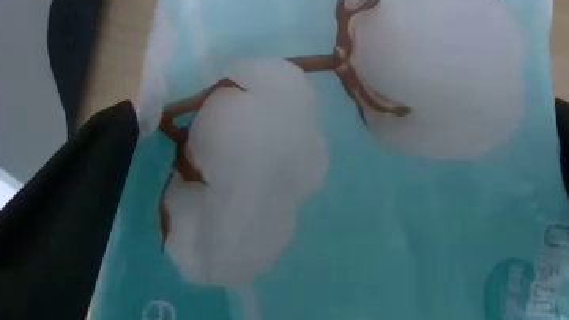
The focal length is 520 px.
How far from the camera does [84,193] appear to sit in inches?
3.67

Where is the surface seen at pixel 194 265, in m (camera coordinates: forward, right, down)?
(0.102, -0.017, 0.021)

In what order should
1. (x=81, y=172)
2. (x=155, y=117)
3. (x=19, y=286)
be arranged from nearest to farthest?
(x=19, y=286)
(x=81, y=172)
(x=155, y=117)

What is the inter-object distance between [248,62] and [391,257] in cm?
5.1

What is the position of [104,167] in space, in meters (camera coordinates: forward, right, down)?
(0.102, -0.035, 0.002)

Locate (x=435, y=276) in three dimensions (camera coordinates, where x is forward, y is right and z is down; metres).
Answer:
(0.099, 0.029, 0.022)

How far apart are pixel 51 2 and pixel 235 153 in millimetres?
85

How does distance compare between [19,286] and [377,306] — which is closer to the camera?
[19,286]

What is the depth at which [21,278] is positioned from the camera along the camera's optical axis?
7.8 centimetres

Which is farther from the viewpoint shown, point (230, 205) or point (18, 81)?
point (18, 81)

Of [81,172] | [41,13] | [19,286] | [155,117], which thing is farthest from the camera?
[41,13]

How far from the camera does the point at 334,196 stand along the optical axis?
103 millimetres

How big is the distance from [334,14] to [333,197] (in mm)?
41

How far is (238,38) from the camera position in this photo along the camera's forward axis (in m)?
0.117

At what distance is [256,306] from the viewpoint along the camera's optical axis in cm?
9.8

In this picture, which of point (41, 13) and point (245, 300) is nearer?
point (245, 300)

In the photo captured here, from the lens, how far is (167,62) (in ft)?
0.403

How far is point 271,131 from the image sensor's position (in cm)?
10.7

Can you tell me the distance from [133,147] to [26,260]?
0.138 feet

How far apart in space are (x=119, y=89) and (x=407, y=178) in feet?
0.382

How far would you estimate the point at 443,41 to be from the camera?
109mm

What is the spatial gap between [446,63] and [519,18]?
0.020 metres

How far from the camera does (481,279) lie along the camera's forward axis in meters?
0.099
